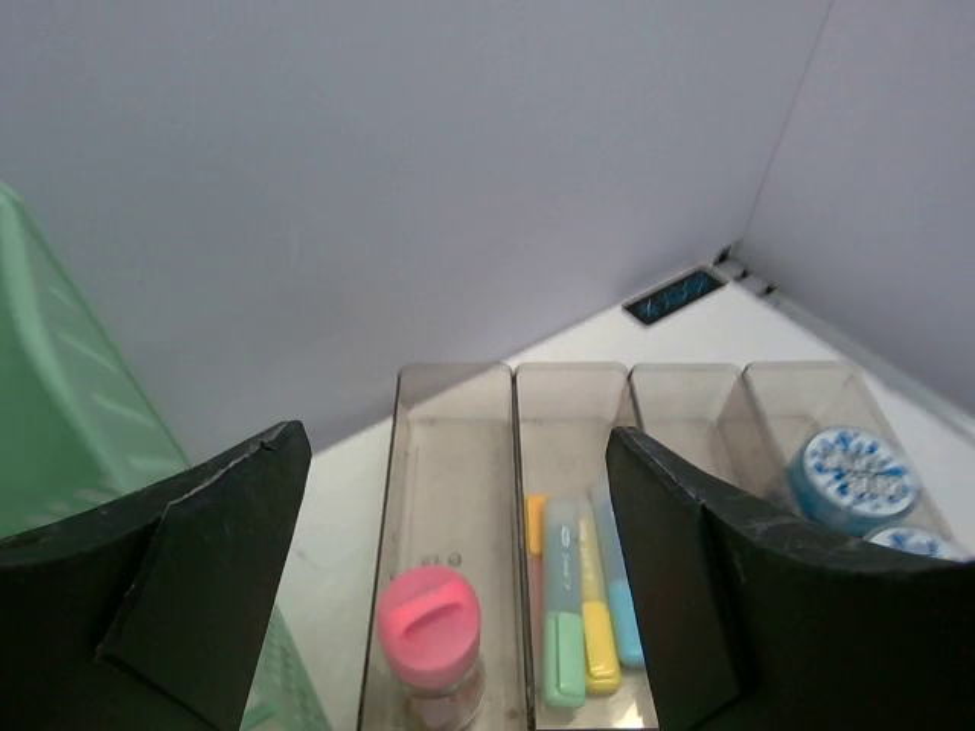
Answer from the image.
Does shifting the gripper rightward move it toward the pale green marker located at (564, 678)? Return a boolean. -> true
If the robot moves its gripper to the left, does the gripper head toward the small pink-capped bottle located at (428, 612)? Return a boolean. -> true
